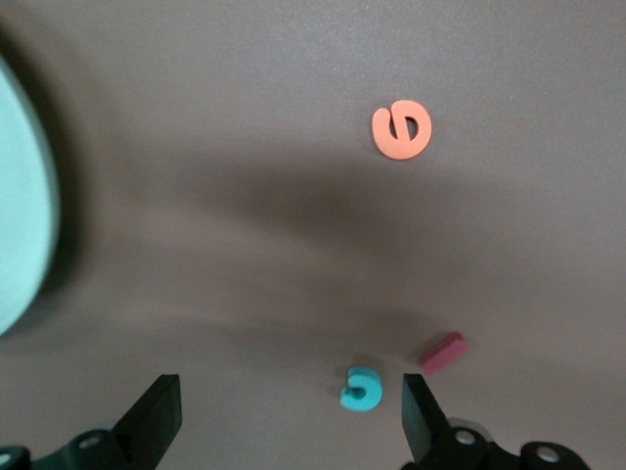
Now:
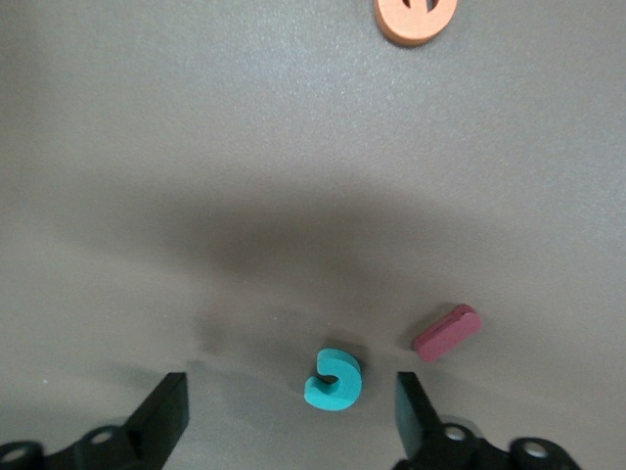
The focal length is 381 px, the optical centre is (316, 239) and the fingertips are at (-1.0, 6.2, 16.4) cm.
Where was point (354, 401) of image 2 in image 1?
[377, 404]
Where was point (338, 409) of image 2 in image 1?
[366, 410]
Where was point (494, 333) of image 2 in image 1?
[479, 353]
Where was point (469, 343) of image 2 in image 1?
[460, 361]
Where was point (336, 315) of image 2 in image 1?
[360, 343]
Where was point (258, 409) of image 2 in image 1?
[308, 410]
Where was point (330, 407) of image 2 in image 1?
[359, 408]
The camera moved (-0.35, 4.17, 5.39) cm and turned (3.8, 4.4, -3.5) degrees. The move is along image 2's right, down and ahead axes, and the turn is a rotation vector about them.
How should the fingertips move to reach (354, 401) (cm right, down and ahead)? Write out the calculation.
In image 1: (377, 404)
Lens distortion: small
Without the rotation = (377, 404) rotated by (-3.8, -4.4, 3.5) degrees = (338, 436)
Disparity in y = 436 − 401 = 35 px
Pixels from centre = 436 − 239 = 197 px
Depth = (focal length × move down − pixels from centre × move ahead) ÷ disparity = (381 × 4.17 − 197 × 5.39) ÷ 35 = (1588.77 − 1061.83) ÷ 35 = 526.94 ÷ 35 = 15.1 cm
Right of the camera = (x − centre x) × depth ÷ focal length = (354 − 316) × 15.1 ÷ 381 = 1.5 cm
Down from the camera = (y − centre y) × depth ÷ focal length = (401 − 239) × 15.1 ÷ 381 = 6.4 cm
From the fingertips = (right, down, depth) − fingertips = (1.5, 6.4, 15.1) − (-1.0, 6.2, 16.4) = (2.5, 0.2, -1.3) cm
Between the fingers? maybe
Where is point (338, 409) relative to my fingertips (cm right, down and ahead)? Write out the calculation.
In image 1: (366, 410)
Lens distortion: small
Without the rotation = (366, 410) rotated by (-3.8, -4.4, 3.5) degrees = (326, 442)
Disparity in y = 442 − 409 = 33 px
Pixels from centre = 442 − 239 = 203 px
Depth = (focal length × move down − pixels from centre × move ahead) ÷ disparity = (381 × 4.17 − 203 × 5.39) ÷ 33 = (1588.77 − 1094.17) ÷ 33 = 494.6 ÷ 33 = 15.0 cm
Right of the camera = (x − centre x) × depth ÷ focal length = (338 − 316) × 15.0 ÷ 381 = 0.9 cm
Down from the camera = (y − centre y) × depth ÷ focal length = (409 − 239) × 15.0 ÷ 381 = 6.7 cm
From the fingertips = (right, down, depth) − fingertips = (0.9, 6.7, 15.0) − (-1.0, 6.2, 16.4) = (1.9, 0.5, -1.4) cm
Between the fingers? yes
